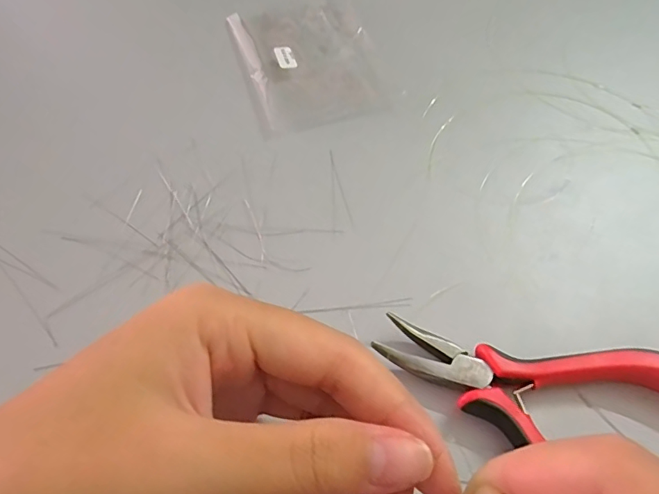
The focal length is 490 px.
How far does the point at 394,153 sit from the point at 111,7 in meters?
0.362

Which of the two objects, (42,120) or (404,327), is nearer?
(404,327)

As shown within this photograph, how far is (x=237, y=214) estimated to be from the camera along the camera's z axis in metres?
0.230

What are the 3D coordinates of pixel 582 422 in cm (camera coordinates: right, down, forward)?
(9.2, 6.4, 17.7)

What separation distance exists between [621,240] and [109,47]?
0.456m

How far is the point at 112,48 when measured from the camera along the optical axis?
18.34 inches

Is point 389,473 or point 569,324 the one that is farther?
point 569,324

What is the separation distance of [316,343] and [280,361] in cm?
1.0

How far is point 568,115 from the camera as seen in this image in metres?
0.260

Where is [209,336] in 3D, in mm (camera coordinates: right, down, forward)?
(-29, 22, 122)

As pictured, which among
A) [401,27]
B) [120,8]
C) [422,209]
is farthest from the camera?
[401,27]

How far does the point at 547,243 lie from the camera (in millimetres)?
220

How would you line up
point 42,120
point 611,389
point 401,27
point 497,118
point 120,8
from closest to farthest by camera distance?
point 611,389, point 497,118, point 42,120, point 120,8, point 401,27

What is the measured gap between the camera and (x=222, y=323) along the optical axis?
123 mm

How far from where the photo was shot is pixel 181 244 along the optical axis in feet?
0.730

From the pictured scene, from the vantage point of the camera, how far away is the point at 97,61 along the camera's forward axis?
45.3 centimetres

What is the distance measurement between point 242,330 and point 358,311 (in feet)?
0.282

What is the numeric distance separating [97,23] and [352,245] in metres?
0.376

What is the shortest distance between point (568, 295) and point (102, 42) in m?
0.450

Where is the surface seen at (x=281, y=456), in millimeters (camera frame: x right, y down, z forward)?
(-10, 45, 107)

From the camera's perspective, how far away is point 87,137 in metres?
0.456

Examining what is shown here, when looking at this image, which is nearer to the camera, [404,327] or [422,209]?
[404,327]

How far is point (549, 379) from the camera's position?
0.581ft
